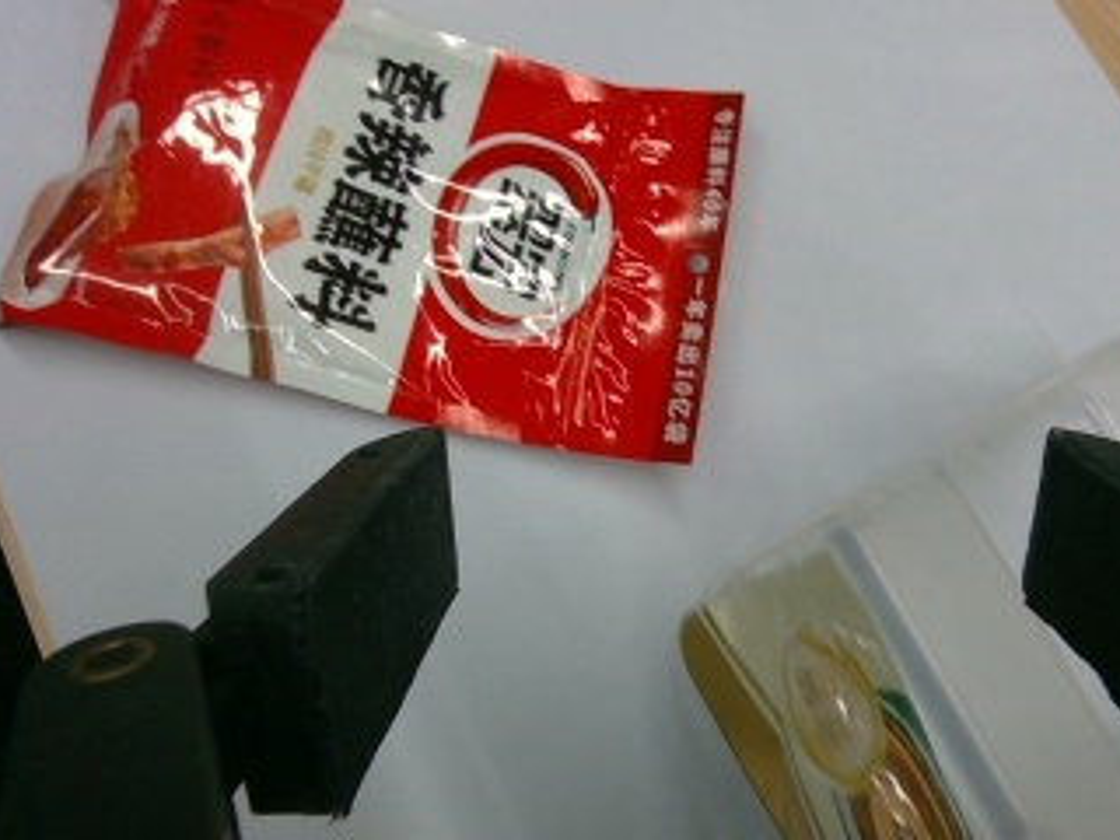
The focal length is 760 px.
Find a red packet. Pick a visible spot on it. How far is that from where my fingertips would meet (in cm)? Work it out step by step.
Where the fingertips would meet: at (734, 463), depth ≈ 11.2 cm
Red packet: at (383, 218), depth ≈ 26.2 cm
Ahead = object depth - fingertip depth = 26.2 - 11.2 = 15.0 cm
Right of the fingertips ≈ -10.9 cm
Down from the fingertips ≈ -7.6 cm
Straight-line distance = √(ahead² + right² + down²) = √(15.0² + (-10.9)² + (-7.6)²) = 20.0 cm
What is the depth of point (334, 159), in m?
0.258
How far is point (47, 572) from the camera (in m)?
0.211
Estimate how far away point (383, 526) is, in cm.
7.8
